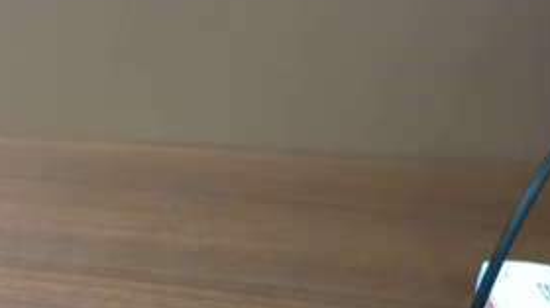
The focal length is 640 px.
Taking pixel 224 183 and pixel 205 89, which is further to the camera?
pixel 205 89

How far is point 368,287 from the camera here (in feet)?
1.48

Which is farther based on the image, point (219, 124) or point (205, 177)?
point (219, 124)

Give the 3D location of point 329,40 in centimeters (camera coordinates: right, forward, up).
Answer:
(4.6, 61.1, 10.5)

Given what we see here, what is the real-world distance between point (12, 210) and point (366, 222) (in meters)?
0.29

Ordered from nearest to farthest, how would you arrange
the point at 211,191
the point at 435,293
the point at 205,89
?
the point at 435,293 → the point at 211,191 → the point at 205,89

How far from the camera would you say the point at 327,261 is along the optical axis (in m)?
0.47

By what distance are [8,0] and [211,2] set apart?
7.84 inches

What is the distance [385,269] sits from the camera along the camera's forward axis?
0.47 metres

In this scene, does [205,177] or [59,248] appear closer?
[59,248]

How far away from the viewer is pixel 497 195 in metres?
0.59

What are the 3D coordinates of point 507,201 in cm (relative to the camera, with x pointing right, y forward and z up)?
(18.9, 58.2, -4.0)

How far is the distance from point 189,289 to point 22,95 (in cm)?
32.5

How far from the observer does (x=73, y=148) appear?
2.058 feet

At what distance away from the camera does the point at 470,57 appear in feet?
2.03

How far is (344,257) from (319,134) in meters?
0.19

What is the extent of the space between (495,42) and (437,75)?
55 millimetres

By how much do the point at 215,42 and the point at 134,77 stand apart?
8.8 cm

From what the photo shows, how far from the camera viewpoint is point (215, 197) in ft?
1.82

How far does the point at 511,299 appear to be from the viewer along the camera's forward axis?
355 mm

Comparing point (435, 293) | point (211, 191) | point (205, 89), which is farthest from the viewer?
point (205, 89)

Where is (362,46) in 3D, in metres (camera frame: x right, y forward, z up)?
(0.076, 0.614, 0.099)

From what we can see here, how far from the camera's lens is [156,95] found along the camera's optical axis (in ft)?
2.07
